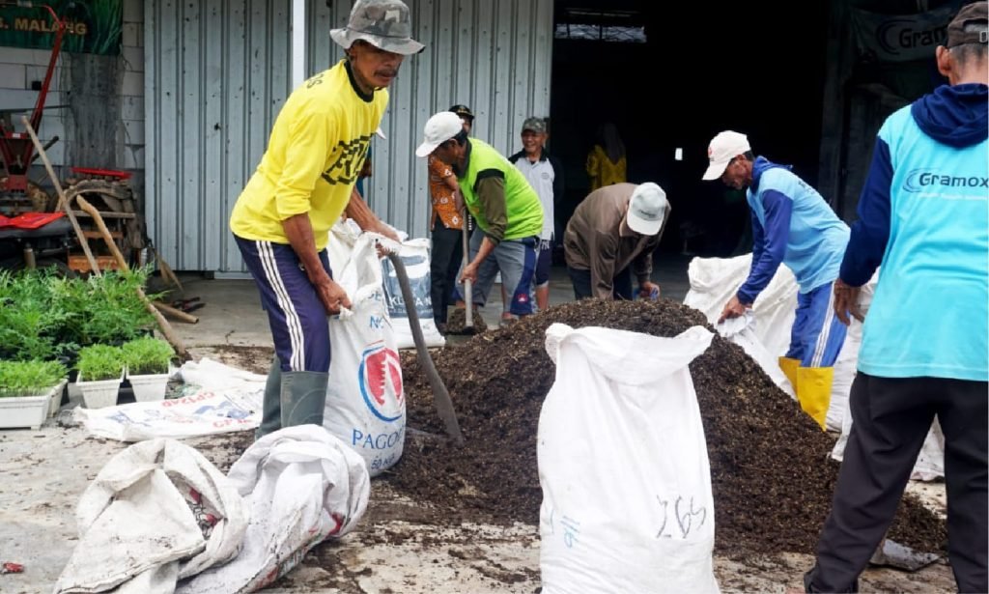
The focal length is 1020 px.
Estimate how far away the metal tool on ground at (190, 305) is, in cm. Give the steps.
Edge pixels: (173, 306), (205, 302)
Actual span: about 24.0 cm
Span in the image = sqrt((205 - 173)^2 + (306 - 302)^2) = 32 px
Depth = focal length * actual span / span in the image = 1020 * 24.0 / 32 = 765.0 cm
